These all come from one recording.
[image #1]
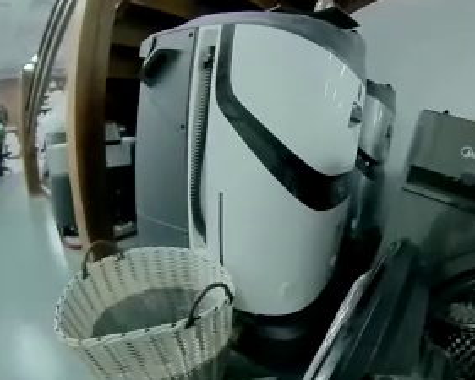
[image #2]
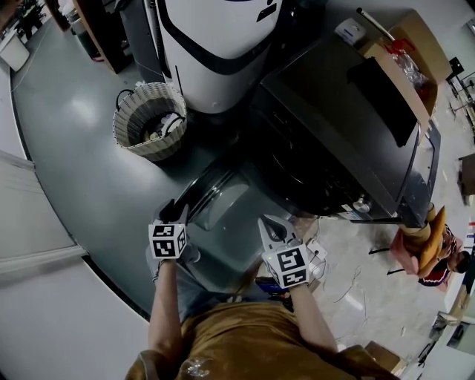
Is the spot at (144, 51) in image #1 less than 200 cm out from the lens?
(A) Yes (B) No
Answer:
A
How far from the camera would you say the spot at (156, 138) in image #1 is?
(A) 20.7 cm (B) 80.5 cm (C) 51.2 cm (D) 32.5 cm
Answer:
B
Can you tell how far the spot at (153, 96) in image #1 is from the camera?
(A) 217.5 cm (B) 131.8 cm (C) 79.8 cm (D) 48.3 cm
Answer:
C
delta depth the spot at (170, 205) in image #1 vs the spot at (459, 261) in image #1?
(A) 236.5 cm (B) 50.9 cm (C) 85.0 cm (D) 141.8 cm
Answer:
B
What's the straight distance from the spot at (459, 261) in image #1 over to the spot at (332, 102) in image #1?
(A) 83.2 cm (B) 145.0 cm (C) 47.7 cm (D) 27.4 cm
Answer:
C
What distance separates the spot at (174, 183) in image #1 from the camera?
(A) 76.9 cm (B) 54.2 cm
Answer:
A
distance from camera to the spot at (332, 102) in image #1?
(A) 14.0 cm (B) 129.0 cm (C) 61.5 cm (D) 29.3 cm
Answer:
C
